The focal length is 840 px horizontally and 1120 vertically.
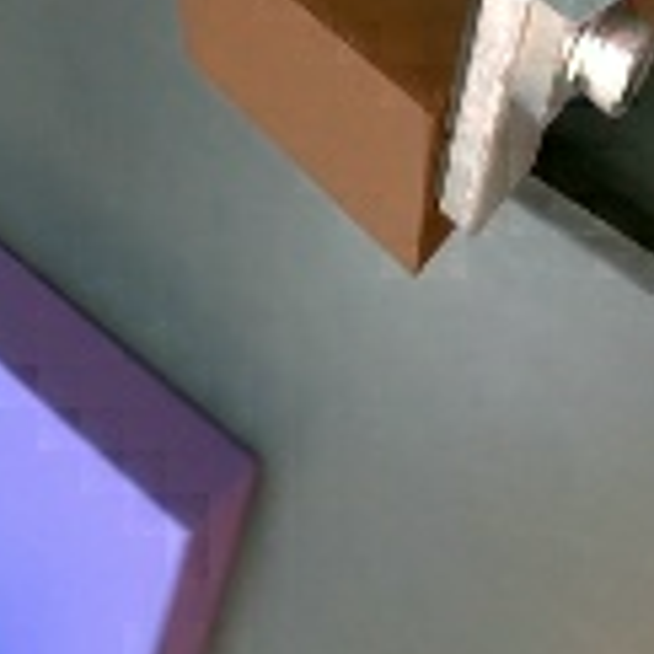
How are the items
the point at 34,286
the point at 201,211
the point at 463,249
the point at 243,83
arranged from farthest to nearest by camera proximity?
the point at 34,286 > the point at 201,211 > the point at 463,249 > the point at 243,83

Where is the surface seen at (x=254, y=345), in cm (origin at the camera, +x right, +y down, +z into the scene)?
(-2.7, 0.5, 31.4)

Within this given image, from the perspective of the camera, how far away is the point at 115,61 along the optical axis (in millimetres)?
316

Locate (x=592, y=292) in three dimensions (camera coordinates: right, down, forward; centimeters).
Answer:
(8.1, -0.9, 26.3)

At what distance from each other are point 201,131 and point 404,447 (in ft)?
0.370

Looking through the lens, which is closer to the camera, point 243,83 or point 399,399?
point 243,83

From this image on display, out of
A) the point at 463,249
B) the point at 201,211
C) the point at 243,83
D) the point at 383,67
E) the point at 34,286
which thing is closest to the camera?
the point at 383,67

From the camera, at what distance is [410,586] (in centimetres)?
30.6

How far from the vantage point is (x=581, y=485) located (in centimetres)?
27.6

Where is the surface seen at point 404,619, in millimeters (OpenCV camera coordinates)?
(27, 77, 309)

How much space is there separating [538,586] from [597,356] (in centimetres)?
6.2

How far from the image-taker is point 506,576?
0.291 meters

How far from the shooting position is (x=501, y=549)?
0.951 ft

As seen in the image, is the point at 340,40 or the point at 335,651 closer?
the point at 340,40

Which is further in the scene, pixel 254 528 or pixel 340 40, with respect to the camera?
pixel 254 528

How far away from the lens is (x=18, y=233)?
1.148 ft

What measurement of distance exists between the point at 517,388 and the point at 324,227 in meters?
0.076

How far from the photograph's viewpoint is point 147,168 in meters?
0.319

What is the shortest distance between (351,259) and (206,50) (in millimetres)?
130

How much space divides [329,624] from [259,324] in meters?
0.087

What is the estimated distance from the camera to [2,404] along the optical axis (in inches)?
11.59

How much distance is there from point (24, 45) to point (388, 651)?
22.7 centimetres

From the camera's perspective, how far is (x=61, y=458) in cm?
28.8
